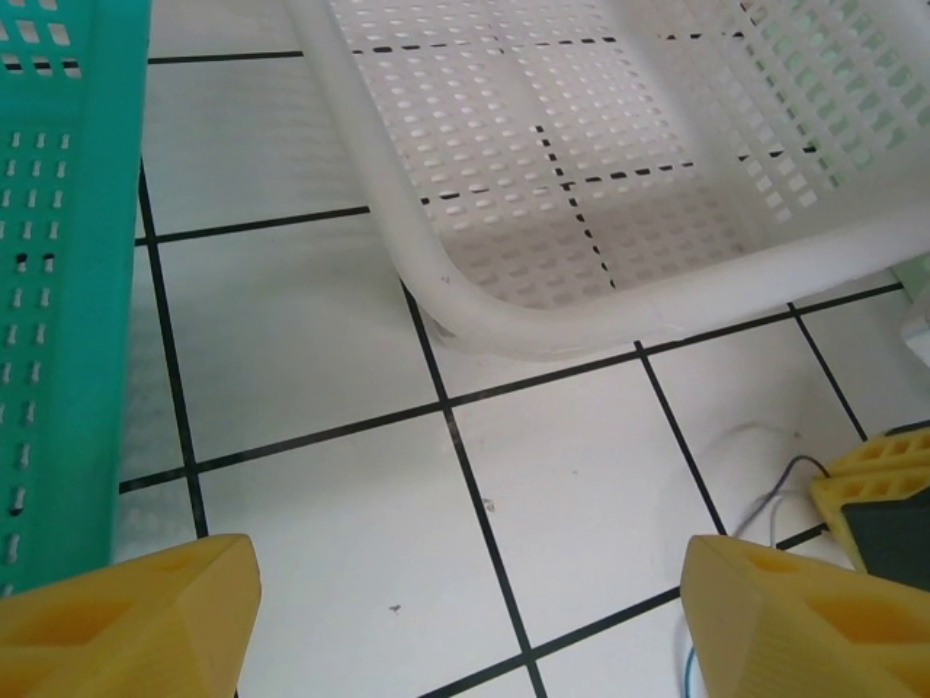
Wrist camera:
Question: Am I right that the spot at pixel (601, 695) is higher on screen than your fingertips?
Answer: No.

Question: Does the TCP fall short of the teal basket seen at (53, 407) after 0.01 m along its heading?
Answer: yes

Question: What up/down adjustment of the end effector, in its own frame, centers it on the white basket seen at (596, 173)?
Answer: The up/down offset of the white basket seen at (596, 173) from the tool axis, in the tool frame, is 0.022 m up.

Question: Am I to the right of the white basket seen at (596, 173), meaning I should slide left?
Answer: no

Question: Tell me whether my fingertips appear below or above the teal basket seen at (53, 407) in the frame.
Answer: The fingertips appear below the teal basket seen at (53, 407) in the frame.

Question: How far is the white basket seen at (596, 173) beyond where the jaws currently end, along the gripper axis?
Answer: To be level with the white basket seen at (596, 173), the gripper must still advance 0.246 m.

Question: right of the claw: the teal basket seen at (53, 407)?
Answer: no

